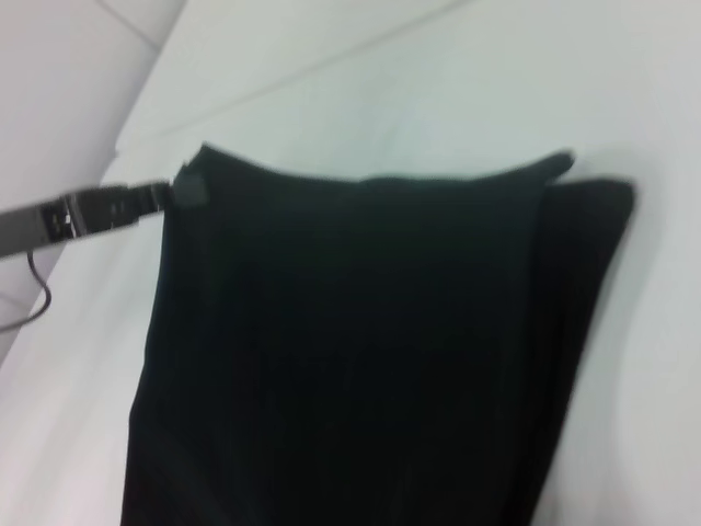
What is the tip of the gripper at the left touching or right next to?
The upper left corner of the dark cloth.
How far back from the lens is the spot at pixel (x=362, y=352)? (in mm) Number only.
327
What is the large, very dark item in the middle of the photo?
It looks like a piece of black cloth, possibly folded.
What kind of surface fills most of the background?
It is a plain, smooth white surface, like a tabletop.
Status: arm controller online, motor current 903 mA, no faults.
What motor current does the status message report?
903 mA
